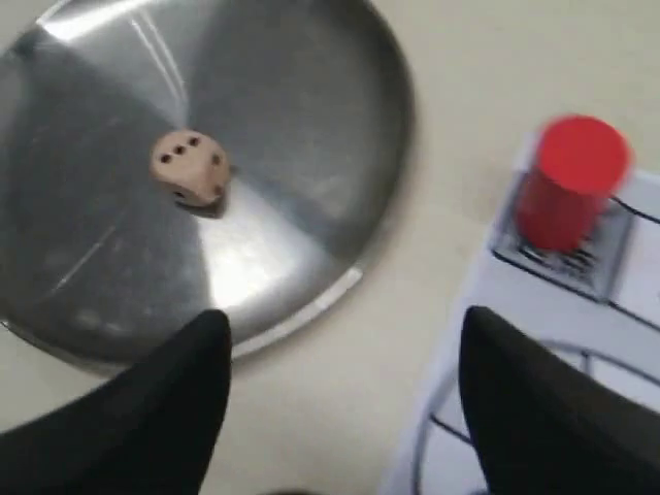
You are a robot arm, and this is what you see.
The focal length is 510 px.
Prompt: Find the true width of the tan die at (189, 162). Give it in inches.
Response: Approx. 1.6 inches.

